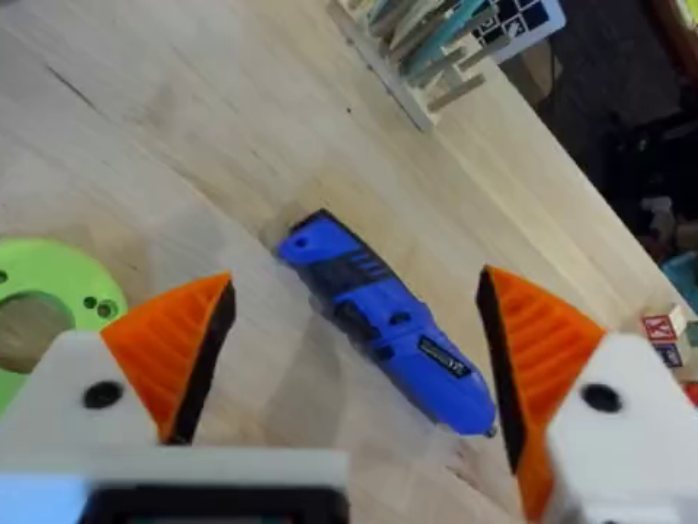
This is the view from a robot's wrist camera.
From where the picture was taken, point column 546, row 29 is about 1262 mm away.
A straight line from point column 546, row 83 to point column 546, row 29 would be 879 mm long.
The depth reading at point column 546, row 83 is 2076 mm.
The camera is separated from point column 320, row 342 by 356 mm.
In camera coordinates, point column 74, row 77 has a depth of 290 mm.
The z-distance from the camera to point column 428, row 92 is 441 mm.
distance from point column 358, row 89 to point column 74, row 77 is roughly 204 mm
